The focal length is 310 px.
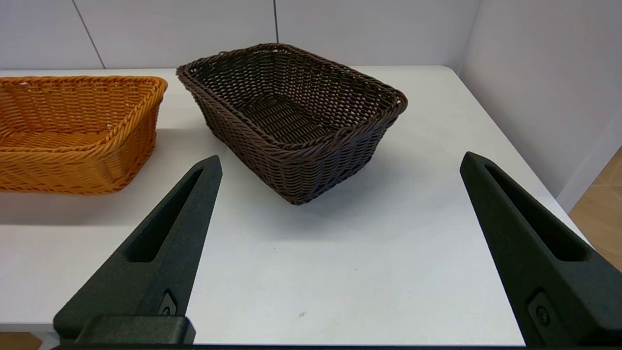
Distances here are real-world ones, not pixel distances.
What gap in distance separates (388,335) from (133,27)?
756 millimetres

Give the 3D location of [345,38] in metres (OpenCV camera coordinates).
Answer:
(0.073, -0.295, 0.665)

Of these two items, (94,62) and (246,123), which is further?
(94,62)

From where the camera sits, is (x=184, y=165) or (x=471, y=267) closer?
(x=471, y=267)

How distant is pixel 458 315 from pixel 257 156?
10.42 inches

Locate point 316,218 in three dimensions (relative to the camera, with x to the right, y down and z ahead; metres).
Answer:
(0.005, 0.050, 0.370)

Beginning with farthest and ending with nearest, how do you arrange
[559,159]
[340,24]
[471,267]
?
1. [340,24]
2. [559,159]
3. [471,267]

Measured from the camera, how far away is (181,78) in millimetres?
440

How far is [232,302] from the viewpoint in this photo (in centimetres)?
29.2

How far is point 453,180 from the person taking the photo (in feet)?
1.363

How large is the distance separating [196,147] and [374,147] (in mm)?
275

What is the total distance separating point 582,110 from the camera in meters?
0.373

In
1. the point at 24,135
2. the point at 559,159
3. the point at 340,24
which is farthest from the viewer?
the point at 340,24

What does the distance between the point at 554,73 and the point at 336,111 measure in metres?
0.297

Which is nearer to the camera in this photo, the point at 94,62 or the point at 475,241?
the point at 475,241

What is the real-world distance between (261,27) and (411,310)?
606 mm

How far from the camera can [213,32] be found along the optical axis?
66.7 cm

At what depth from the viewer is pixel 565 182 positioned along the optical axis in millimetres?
398

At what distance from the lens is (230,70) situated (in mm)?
511

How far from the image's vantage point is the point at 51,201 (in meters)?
0.405

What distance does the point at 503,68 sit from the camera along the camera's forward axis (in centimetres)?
53.3

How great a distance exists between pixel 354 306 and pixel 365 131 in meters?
0.176

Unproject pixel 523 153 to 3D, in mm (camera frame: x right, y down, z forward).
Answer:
(328, -36, 483)
